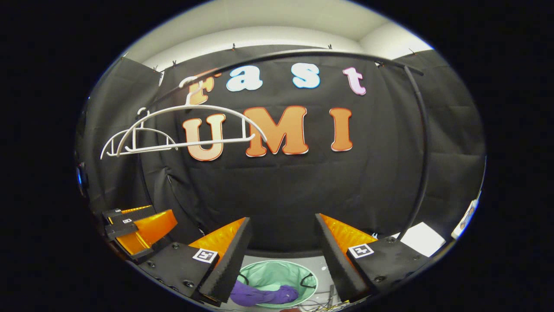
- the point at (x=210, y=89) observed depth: 30 inches
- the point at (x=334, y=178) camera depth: 35 inches
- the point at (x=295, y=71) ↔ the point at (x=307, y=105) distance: 12 inches
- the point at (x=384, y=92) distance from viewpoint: 31 inches
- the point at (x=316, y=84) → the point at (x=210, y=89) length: 29 inches
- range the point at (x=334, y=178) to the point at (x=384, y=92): 37 inches
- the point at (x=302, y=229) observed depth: 37 inches
